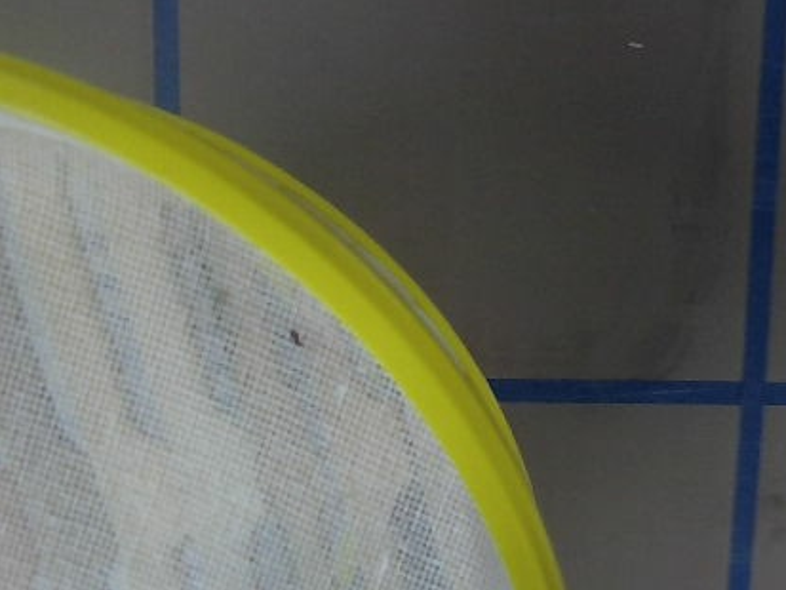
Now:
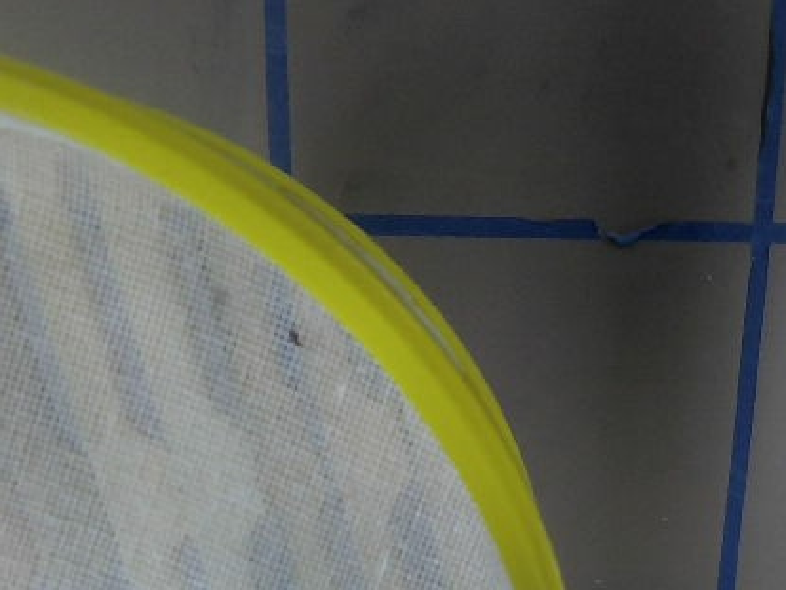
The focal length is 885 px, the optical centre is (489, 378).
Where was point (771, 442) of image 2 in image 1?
out of view
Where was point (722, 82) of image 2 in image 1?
out of view
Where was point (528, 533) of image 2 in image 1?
moved
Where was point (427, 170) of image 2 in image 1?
out of view
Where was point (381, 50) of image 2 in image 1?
out of view
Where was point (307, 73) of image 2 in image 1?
out of view
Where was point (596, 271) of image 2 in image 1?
out of view
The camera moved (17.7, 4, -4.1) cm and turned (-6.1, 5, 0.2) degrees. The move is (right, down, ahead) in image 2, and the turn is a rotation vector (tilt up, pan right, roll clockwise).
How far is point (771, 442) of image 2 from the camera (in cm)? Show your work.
In image 1: out of view, so can't triangulate
Depth by eye ≈ 47.7 cm
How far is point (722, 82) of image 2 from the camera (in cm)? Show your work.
In image 1: out of view, so can't triangulate
Depth by eye ≈ 42.8 cm
